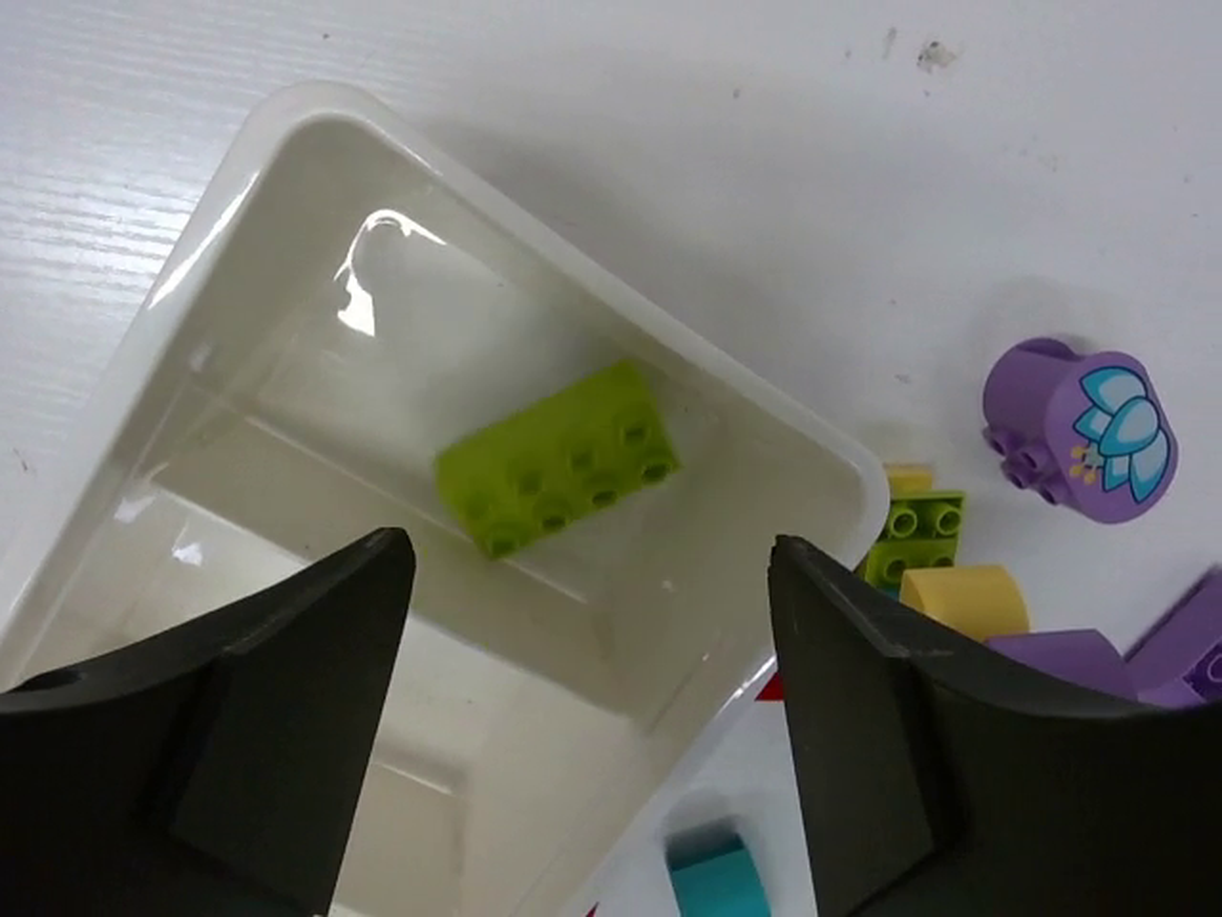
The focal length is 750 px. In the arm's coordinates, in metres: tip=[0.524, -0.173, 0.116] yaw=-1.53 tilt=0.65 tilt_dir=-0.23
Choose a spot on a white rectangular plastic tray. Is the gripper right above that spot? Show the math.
White rectangular plastic tray: at (354, 306)
Where the gripper would land: (543, 463)
Error right in the picture ~ -0.052 m
Error up in the picture ~ 0.043 m
Picture right, in the arm's axes = (cos(yaw), sin(yaw)) = (cos(-1.53), sin(-1.53)) = (0.041, -0.999)
Picture up, in the arm's axes = (-sin(yaw), cos(yaw)) = (0.999, 0.041)
Move = error right * picture right + error up * picture up = -0.052 * (0.041, -0.999) + 0.043 * (0.999, 0.041) = (0.041, 0.054) m
Target = tip + move = (0.524, -0.173) + (0.041, 0.054) = (0.565, -0.119) m
Length of the move = sqrt(0.041**2 + 0.054**2) = 0.068 m
Lined up (within 0.02 m)? 0.068 >= 0.02, so no
